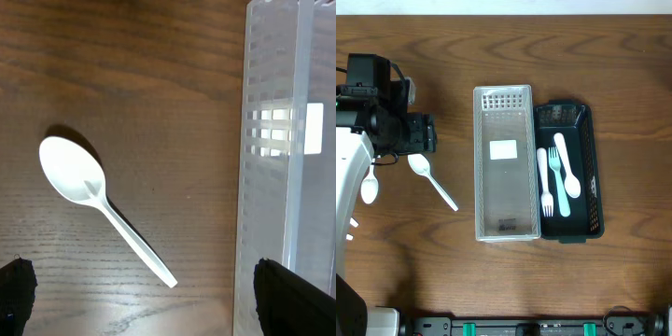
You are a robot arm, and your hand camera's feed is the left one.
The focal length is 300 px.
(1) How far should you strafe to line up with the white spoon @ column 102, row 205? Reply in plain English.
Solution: Should be 3.1 centimetres to the left.
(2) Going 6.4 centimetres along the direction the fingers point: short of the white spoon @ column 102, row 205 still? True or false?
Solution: true
